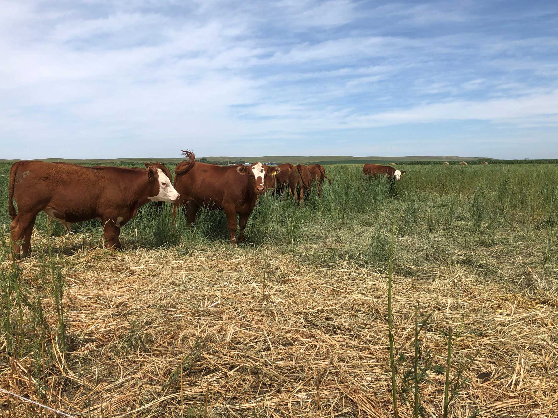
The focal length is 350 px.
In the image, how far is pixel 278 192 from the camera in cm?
1082

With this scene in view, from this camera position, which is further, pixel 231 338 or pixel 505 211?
pixel 505 211

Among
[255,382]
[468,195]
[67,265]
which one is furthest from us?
[468,195]

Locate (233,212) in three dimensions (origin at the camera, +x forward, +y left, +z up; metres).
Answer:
(5.93, 0.77, -0.05)

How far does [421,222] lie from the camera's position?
7438 millimetres

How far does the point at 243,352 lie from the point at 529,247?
5372 mm

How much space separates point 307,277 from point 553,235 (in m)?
5.01

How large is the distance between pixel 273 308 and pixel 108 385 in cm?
150

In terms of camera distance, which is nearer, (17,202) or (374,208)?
(17,202)

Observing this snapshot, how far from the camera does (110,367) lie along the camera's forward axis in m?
2.44

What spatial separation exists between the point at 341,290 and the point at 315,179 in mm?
7752

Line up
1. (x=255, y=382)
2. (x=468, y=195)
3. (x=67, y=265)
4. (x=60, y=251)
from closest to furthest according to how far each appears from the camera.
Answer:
(x=255, y=382) → (x=67, y=265) → (x=60, y=251) → (x=468, y=195)

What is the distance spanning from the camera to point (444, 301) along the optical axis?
11.8ft

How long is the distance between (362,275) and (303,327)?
1456 mm

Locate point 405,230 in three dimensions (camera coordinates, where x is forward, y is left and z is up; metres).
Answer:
(6.84, -2.49, -0.43)

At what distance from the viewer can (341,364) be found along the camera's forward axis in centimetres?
249

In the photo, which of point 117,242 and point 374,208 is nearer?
point 117,242

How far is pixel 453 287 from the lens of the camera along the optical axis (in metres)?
4.04

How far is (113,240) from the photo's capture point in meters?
4.97

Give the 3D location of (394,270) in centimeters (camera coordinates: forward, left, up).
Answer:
(457, -152, -81)

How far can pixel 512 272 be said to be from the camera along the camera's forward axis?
4.46 m

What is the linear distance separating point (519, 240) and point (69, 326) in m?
6.77

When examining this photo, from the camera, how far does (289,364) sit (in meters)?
2.50
